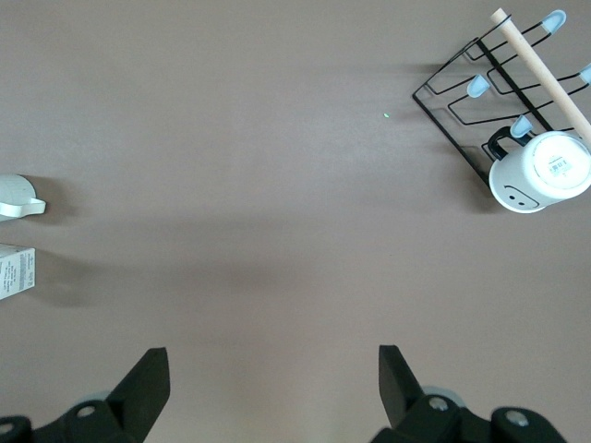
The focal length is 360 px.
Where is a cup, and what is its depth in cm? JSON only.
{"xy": [547, 171], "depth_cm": 43.6}
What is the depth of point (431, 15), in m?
0.56
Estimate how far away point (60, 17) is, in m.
0.57
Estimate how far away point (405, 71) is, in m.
0.57
